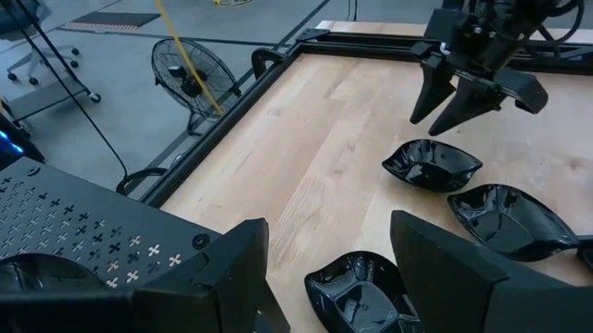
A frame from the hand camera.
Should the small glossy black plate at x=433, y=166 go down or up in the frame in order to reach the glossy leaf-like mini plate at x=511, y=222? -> Down.
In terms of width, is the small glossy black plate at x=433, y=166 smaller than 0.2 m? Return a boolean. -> True
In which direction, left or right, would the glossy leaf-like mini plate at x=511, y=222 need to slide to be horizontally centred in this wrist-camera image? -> Left.
